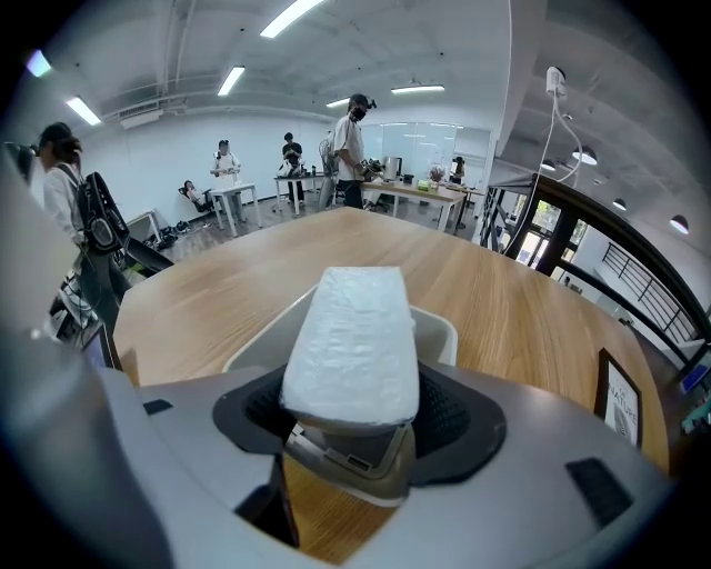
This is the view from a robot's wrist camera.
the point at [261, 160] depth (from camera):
3851 mm
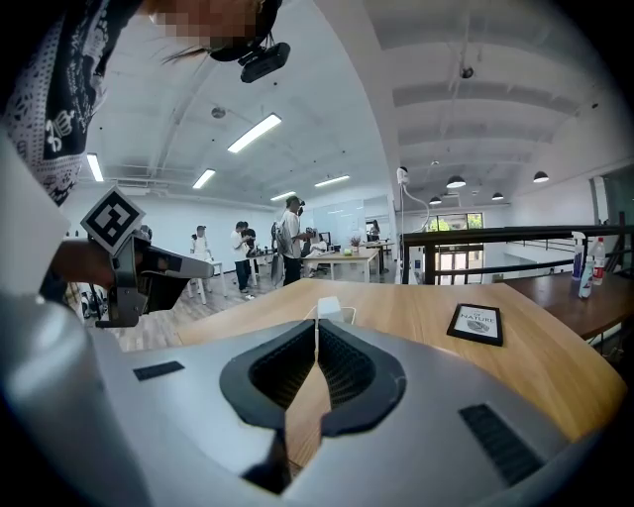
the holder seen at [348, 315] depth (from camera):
406 mm
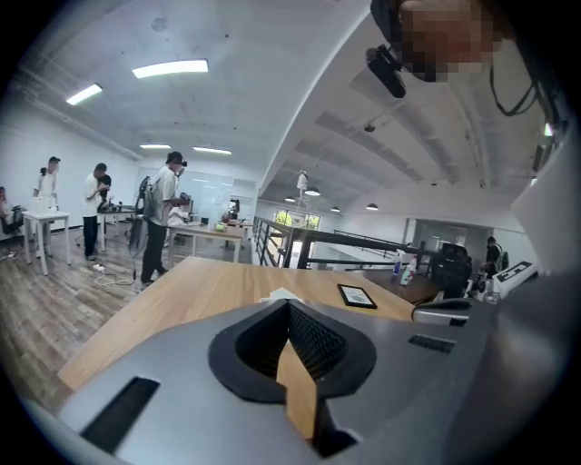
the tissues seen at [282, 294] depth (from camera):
362 mm
